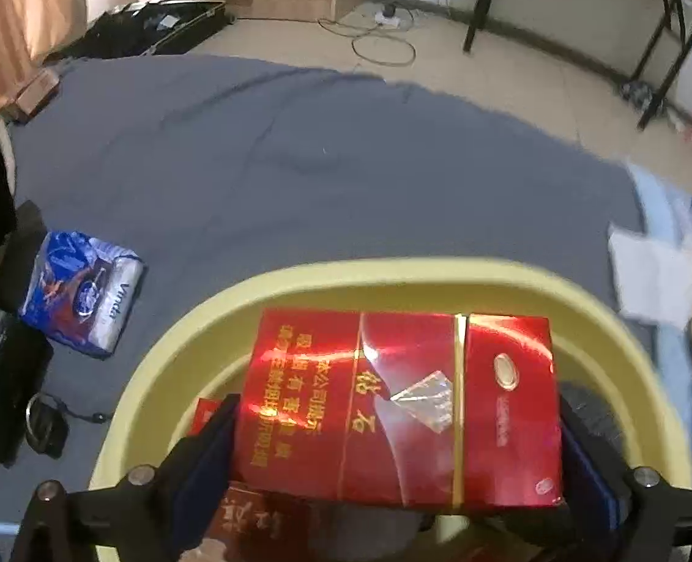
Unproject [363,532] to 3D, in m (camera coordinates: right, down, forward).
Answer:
(0.005, 0.095, 0.117)

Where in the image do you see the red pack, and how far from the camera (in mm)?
(399, 407), 84 mm

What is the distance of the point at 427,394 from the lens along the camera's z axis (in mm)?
85

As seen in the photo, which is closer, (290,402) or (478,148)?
(290,402)

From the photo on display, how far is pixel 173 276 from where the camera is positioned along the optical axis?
0.177 metres

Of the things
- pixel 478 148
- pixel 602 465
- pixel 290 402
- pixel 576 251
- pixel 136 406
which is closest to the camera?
pixel 602 465

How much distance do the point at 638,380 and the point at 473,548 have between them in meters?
0.109

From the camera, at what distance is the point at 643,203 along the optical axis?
21.1 centimetres

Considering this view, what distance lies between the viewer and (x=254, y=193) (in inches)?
7.99

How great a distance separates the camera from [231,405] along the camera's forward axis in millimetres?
93

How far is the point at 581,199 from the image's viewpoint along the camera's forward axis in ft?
0.702

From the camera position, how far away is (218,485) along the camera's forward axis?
77 mm

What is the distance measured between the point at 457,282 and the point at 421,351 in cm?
6.1

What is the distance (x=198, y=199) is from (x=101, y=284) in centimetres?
7.4

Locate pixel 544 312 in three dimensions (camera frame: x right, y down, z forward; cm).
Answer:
(8.9, 1.3, 14.9)

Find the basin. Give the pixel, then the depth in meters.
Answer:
[649, 394], 0.124 meters

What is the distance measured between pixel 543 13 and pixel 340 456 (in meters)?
1.950

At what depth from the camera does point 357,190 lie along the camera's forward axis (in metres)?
0.206

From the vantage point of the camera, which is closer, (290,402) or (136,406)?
(290,402)
